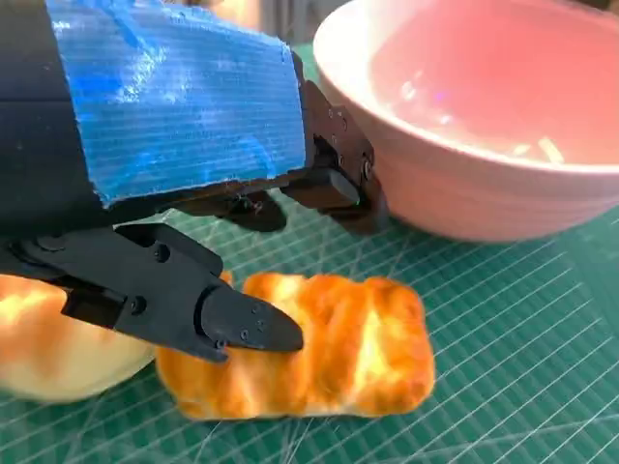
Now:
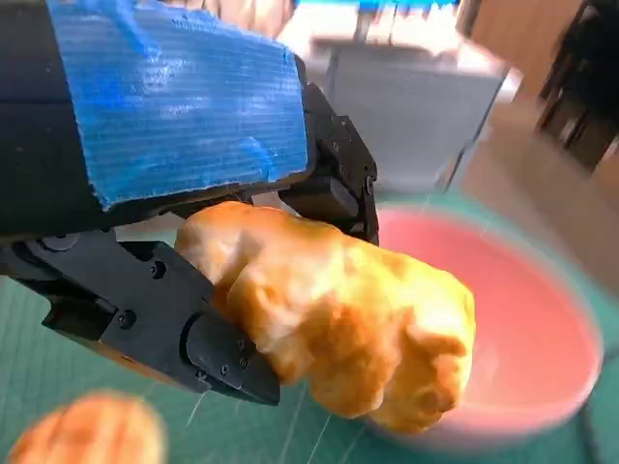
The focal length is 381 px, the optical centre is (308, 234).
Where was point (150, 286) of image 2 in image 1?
on the gripper
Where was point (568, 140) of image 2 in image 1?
out of view
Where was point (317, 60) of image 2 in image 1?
out of view
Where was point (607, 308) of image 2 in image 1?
out of view
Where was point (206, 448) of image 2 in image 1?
[236, 275]
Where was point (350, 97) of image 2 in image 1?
out of view
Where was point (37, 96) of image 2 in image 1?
on the gripper
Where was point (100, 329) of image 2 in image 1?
on the gripper
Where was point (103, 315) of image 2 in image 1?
on the gripper
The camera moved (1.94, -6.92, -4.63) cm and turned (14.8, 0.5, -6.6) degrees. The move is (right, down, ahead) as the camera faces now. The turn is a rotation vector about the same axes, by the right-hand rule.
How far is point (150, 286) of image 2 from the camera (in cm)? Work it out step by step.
Same point in image 1: it moves with the camera, so can't triangulate
Depth ≈ 7.8 cm
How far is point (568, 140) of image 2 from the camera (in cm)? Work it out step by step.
Same point in image 1: out of view, so can't triangulate
Depth ≈ 259.4 cm
